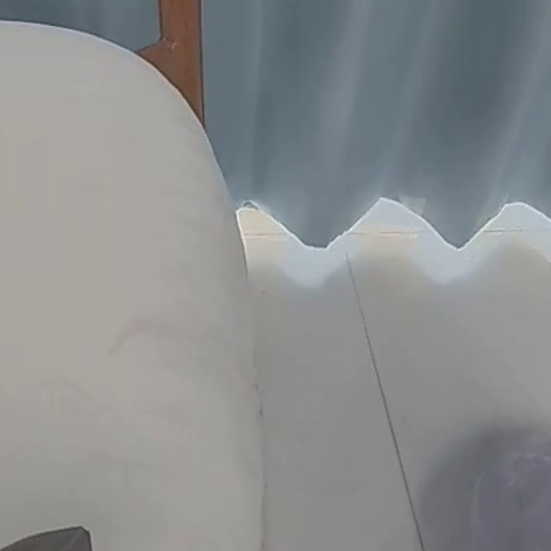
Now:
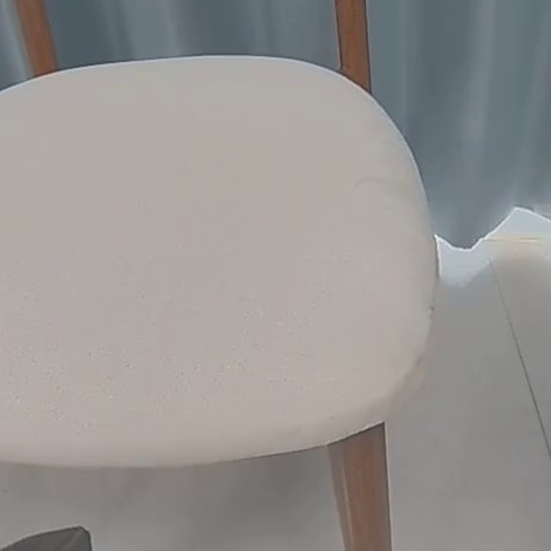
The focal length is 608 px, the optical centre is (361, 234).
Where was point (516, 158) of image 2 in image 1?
[386, 146]
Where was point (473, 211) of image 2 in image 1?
[329, 204]
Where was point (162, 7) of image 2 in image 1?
out of view
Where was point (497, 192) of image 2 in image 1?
[360, 183]
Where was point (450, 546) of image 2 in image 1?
out of view
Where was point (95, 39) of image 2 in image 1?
out of view
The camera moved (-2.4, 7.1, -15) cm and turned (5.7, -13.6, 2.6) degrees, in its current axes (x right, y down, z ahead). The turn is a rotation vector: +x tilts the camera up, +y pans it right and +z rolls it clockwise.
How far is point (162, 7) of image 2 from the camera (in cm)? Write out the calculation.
Match in image 1: out of view, so can't triangulate
Depth ≈ 66.5 cm
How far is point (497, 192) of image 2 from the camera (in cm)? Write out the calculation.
Match in image 1: (360, 183)
Lens distortion: small
With the camera's turn undone = (360, 183) rotated by (-5.7, 13.6, -2.6) degrees = (506, 240)
Parallax in y = 240 - 192 = 48 px
Pixels from centre = 240 - 234 = 6 px
Depth = (focal length · move down - pixels from centre · move ahead) / parallax = (608 · 7.1 - 6 · (-15)) / 48 = (4316.8 - (-90)) / 48 = 4406.8 / 48 = 91.8 cm
